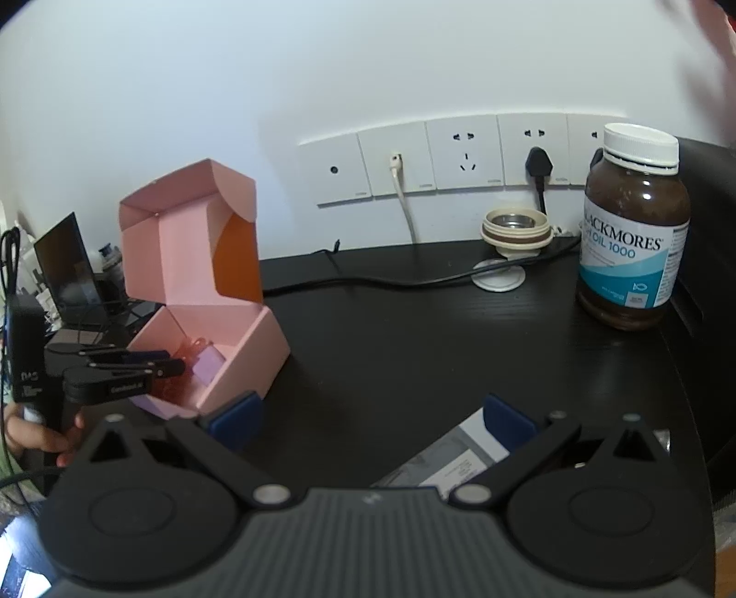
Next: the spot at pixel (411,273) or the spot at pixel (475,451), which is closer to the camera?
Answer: spot at pixel (475,451)
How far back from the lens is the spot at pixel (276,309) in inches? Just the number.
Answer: 15.9
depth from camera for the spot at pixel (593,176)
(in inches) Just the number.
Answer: 8.3
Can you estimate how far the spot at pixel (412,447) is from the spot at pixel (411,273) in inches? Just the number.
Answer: 8.6
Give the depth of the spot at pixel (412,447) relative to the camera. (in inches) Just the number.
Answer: 8.7
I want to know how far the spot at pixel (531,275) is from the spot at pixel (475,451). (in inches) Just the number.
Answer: 8.3
